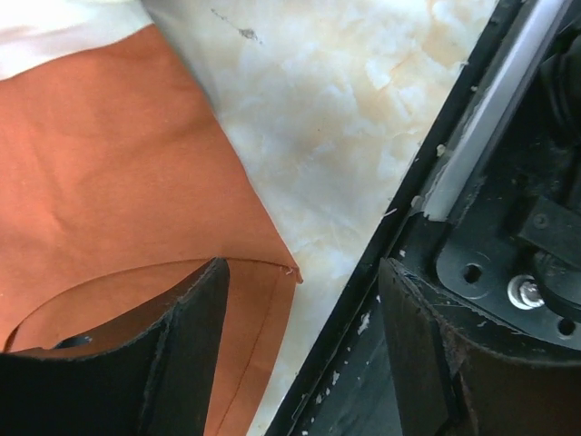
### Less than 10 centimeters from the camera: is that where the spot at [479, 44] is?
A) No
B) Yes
A)

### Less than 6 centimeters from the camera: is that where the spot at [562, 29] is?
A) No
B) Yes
A)

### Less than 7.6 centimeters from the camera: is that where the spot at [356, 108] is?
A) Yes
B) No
B)

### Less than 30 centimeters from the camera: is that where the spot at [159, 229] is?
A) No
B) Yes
B)

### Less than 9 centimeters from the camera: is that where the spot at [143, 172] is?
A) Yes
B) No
B)

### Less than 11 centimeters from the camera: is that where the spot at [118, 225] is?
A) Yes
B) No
B)

